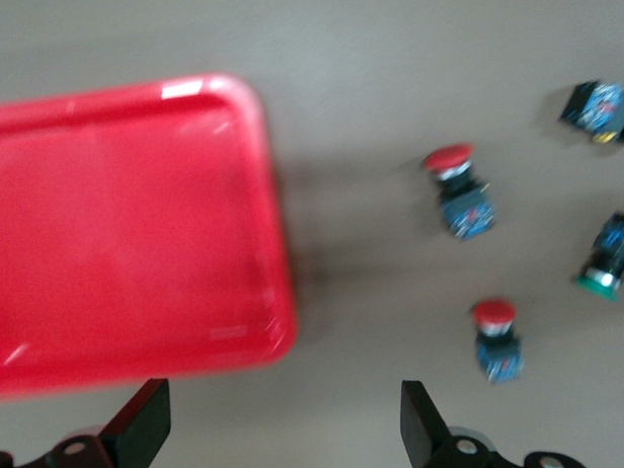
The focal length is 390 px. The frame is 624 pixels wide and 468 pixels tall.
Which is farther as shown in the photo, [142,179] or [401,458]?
[401,458]

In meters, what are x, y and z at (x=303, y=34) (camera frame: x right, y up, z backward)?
(-0.007, 0.163, -0.322)

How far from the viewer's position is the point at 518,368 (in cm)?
38.6

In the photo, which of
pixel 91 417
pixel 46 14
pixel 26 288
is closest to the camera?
pixel 46 14

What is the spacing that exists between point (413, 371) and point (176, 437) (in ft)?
0.897

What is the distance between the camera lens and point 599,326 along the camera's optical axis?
0.407m

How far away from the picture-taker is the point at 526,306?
15.69 inches

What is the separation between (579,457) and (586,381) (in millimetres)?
106

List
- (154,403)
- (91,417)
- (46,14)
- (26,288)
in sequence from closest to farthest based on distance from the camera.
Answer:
(154,403)
(46,14)
(26,288)
(91,417)

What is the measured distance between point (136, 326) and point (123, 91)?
22.3cm

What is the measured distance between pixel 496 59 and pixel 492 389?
0.335 m

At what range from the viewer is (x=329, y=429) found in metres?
0.435

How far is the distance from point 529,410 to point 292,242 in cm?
33.1

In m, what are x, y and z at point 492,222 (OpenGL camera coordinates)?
(0.172, 0.011, -0.372)

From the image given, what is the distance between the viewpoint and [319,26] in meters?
0.320

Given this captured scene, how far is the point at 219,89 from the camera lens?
0.305 m

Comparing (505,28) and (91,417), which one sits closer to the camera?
(505,28)

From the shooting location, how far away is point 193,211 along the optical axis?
360mm

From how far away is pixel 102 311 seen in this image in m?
0.386

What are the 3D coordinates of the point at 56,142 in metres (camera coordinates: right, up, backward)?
(-0.223, 0.080, -0.340)

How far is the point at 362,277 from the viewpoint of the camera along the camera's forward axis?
15.12 inches

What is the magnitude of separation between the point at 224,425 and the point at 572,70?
0.486 m

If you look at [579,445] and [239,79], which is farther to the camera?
[579,445]
